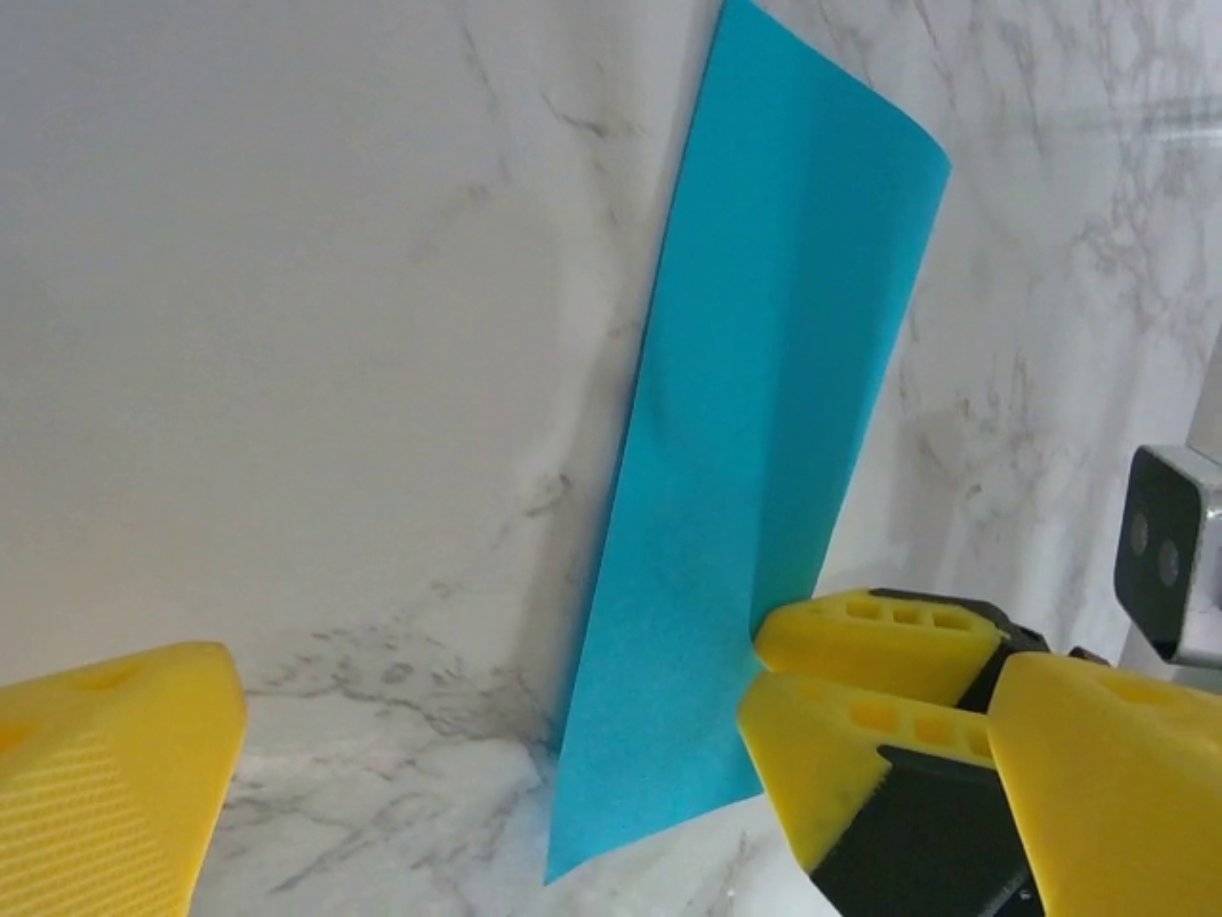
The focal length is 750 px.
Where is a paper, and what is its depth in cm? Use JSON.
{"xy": [808, 191], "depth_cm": 18.5}
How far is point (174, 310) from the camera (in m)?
0.100
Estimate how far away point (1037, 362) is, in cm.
32.8
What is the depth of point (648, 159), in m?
0.151
